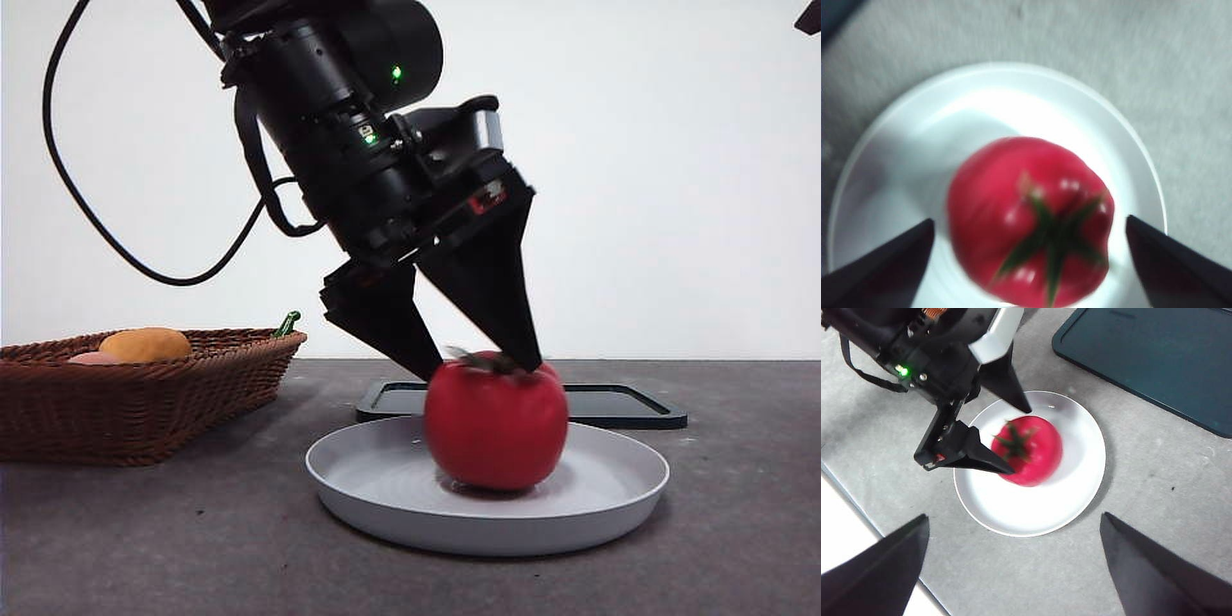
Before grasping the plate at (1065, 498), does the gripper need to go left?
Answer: no
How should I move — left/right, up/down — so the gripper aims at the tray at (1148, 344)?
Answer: 0.171 meters right, 0.049 meters up
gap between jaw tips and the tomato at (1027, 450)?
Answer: ~0.210 meters
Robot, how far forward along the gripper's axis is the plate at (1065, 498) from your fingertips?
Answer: ~0.206 meters
